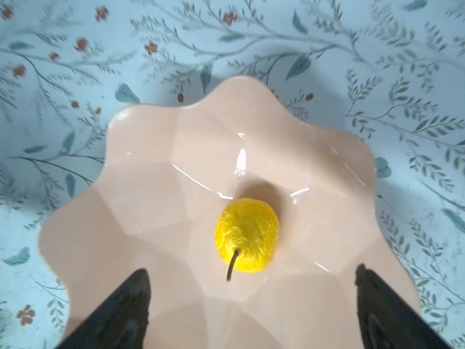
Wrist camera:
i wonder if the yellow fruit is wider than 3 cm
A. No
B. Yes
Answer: B
